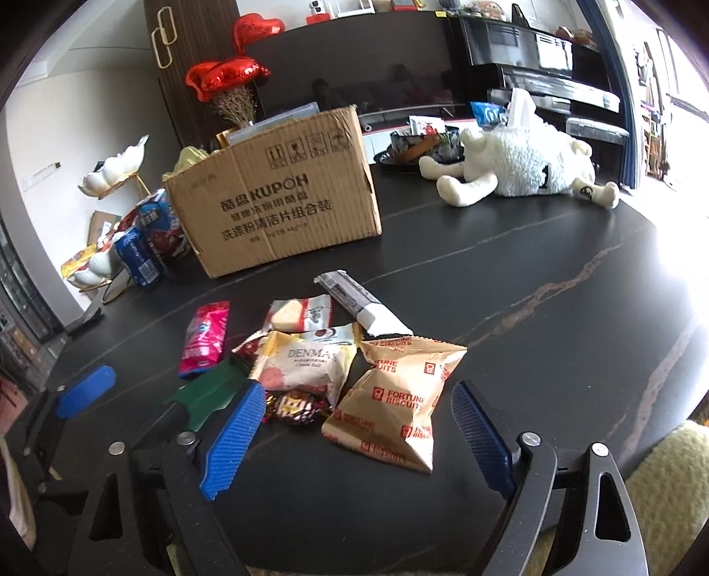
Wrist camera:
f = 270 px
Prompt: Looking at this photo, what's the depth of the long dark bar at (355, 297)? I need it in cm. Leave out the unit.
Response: 22.2

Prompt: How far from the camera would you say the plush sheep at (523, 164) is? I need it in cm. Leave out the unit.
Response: 29.2

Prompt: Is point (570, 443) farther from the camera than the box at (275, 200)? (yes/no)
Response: no

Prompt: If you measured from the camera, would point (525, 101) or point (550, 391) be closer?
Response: point (550, 391)

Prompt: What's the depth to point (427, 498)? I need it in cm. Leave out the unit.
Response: 11.8

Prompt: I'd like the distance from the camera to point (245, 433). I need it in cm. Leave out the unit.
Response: 8.7

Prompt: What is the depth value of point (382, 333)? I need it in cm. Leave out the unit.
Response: 19.5

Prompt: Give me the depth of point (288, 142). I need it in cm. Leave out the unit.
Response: 22.2

